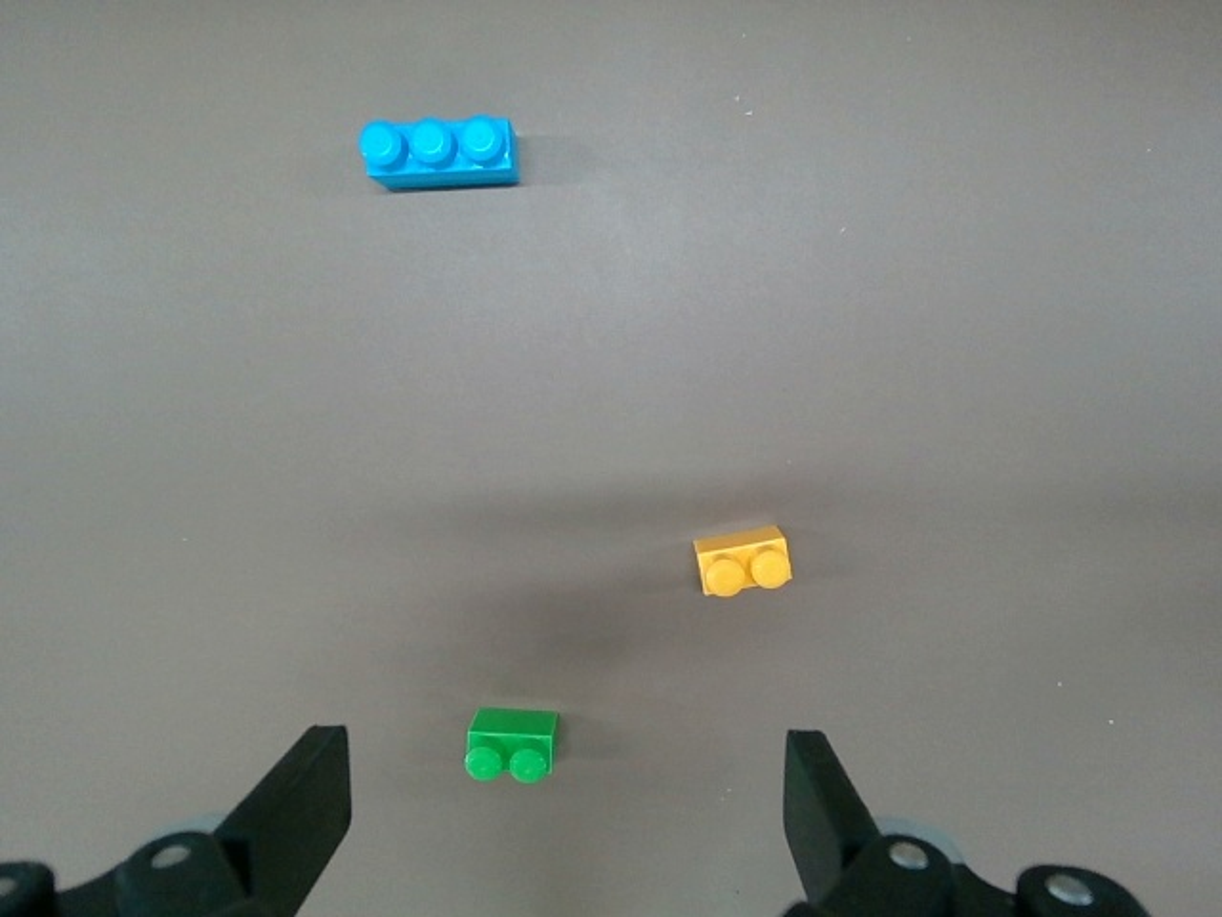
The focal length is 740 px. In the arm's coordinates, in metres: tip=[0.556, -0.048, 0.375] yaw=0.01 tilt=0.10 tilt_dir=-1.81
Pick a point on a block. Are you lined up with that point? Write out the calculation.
Block: pixel (417, 153)
Going straight down, the gripper lands at: (616, 454)
Error right in the picture ≈ -0.122 m
Error up in the picture ≈ 0.203 m
Picture right, in the arm's axes = (cos(yaw), sin(yaw)) = (cos(0.01), sin(0.01)) = (1.000, 0.010)
Picture up, in the arm's axes = (-sin(yaw), cos(yaw)) = (-0.010, 1.000)
Move = error right × picture right + error up × picture up = -0.122 × (1.000, 0.010) + 0.203 × (-0.010, 1.000) = (-0.124, 0.202) m
Target = tip + move = (0.556, -0.048) + (-0.124, 0.202) = (0.432, 0.154) m
Length of the move = √((-0.124)² + 0.202²) = 0.237 m
Lined up (within 0.02 m)? 0.237 ≥ 0.02, so no
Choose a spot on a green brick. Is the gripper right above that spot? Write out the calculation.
Green brick: pixel (506, 740)
Going straight down, the gripper lands at: (616, 454)
Error right in the picture ≈ -0.083 m
Error up in the picture ≈ -0.204 m
Picture right, in the arm's axes = (cos(yaw), sin(yaw)) = (cos(0.01), sin(0.01)) = (1.000, 0.010)
Picture up, in the arm's axes = (-sin(yaw), cos(yaw)) = (-0.010, 1.000)
Move = error right × picture right + error up × picture up = -0.083 × (1.000, 0.010) + (-0.204) × (-0.010, 1.000) = (-0.081, -0.205) m
Target = tip + move = (0.556, -0.048) + (-0.081, -0.205) = (0.475, -0.253) m
Length of the move = √((-0.081)² + (-0.205)²) = 0.220 m
Lined up (within 0.02 m)? 0.220 ≥ 0.02, so no
